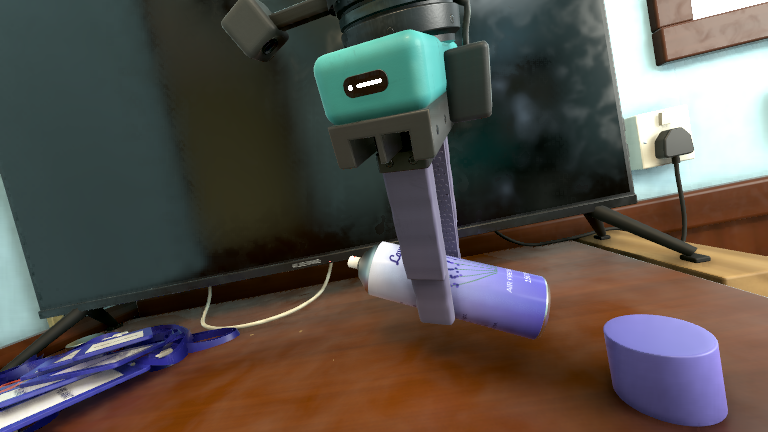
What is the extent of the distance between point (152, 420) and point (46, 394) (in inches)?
6.30

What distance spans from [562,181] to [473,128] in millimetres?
139

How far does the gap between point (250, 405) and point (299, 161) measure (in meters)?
0.30

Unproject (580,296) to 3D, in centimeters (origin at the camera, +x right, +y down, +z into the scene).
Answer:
(20.1, 8.2, 29.5)

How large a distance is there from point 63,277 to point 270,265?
1.137ft

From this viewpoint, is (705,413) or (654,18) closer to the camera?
(705,413)

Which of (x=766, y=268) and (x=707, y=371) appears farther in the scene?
(x=766, y=268)

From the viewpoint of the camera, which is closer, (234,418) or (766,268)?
(234,418)

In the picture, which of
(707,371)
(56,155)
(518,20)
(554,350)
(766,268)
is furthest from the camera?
(56,155)

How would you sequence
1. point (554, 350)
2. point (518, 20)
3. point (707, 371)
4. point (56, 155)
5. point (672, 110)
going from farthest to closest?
point (672, 110), point (56, 155), point (518, 20), point (554, 350), point (707, 371)

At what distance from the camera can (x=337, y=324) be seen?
0.35m

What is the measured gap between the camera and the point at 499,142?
1.285ft

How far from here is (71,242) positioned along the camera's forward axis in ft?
1.50

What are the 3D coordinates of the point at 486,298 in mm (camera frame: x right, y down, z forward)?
(71, 57, 201)

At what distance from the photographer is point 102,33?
426 mm

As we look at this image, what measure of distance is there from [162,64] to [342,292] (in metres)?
0.44

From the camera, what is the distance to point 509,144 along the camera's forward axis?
0.39m

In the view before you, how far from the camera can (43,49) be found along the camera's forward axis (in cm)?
43.6

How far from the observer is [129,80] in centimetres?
42.8

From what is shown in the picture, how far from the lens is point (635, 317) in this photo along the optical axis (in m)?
0.18

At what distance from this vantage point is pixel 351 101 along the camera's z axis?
0.390 feet

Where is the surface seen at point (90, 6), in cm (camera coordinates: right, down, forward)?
(-43.1, -30.7, 42.4)

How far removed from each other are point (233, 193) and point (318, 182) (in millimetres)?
130
